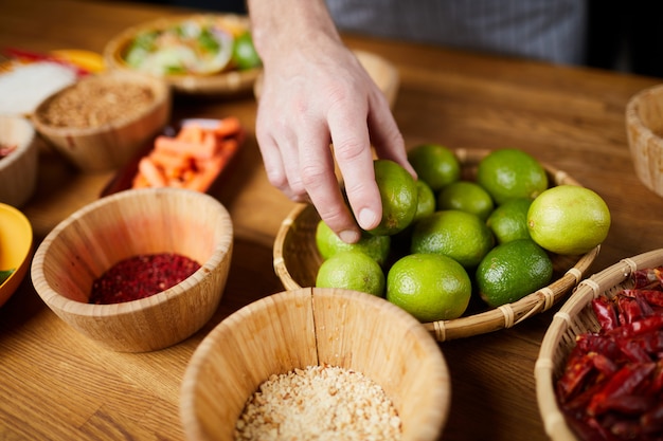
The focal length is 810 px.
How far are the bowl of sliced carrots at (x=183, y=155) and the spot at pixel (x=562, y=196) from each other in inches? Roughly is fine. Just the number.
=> 13
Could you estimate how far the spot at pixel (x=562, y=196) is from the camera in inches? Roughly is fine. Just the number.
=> 21
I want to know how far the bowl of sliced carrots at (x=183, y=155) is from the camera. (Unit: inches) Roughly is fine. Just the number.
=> 28
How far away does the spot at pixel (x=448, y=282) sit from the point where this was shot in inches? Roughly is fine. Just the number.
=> 20
